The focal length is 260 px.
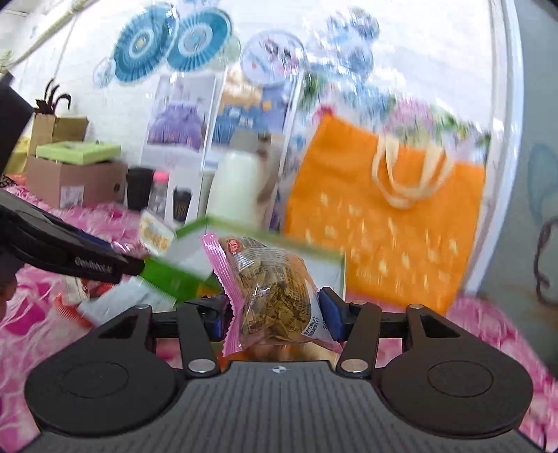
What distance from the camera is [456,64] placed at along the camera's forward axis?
17.25 inches

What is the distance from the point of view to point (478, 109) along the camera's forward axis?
0.45 m

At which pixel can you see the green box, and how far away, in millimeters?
(167,275), 300 millimeters

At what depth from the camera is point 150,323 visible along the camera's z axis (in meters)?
0.07

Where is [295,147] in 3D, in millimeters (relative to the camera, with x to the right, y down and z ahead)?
(32, -180, 573)

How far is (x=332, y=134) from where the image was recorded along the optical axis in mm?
488

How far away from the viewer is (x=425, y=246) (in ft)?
1.40

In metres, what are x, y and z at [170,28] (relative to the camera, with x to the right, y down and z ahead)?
(-0.345, -0.619, 0.576)

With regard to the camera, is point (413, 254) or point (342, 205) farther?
point (342, 205)

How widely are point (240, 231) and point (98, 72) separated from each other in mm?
865

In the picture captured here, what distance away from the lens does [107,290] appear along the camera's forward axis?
277 millimetres

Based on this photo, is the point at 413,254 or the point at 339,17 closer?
the point at 413,254

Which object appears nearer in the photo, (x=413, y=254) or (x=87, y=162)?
(x=413, y=254)

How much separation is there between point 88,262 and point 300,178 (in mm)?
444

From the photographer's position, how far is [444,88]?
461 millimetres

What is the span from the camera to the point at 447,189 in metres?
0.42

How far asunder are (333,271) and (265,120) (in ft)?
1.24

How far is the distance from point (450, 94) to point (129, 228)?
0.81m
